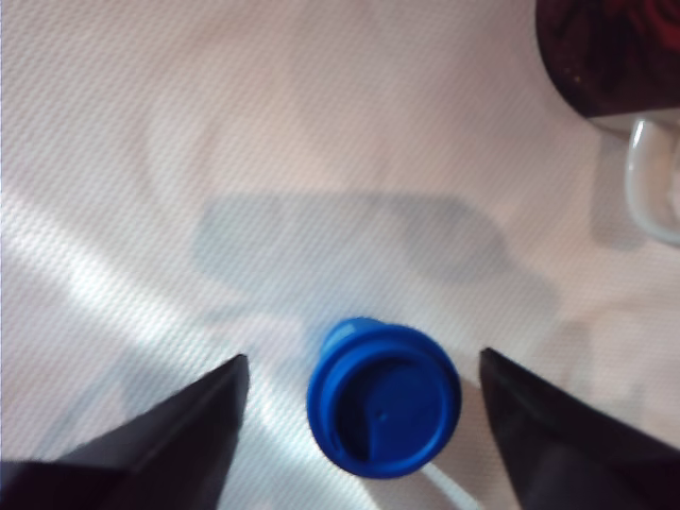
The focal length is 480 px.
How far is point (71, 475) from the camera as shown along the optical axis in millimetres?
64

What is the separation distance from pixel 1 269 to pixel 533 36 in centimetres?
16.8

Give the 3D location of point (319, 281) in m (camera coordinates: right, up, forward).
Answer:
(-0.008, -0.009, 0.148)

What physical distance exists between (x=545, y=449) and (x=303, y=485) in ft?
0.292

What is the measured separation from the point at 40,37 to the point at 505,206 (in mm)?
140

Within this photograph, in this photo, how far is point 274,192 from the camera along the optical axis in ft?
0.465

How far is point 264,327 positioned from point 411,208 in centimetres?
5.8

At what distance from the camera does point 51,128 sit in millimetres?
130

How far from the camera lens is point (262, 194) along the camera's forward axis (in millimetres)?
141

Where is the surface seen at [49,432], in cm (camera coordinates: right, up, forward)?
(-8.6, -5.3, 14.1)

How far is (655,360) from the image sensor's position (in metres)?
0.172

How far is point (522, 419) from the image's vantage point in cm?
10.4

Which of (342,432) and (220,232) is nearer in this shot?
(342,432)

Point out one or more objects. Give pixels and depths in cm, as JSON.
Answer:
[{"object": "blue coffee capsule", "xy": [383, 398], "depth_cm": 10.2}]

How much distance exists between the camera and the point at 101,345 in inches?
5.52

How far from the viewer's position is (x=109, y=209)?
0.135 meters

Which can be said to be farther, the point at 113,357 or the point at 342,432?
the point at 113,357

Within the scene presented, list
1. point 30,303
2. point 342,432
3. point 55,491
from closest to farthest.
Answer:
point 55,491 → point 342,432 → point 30,303
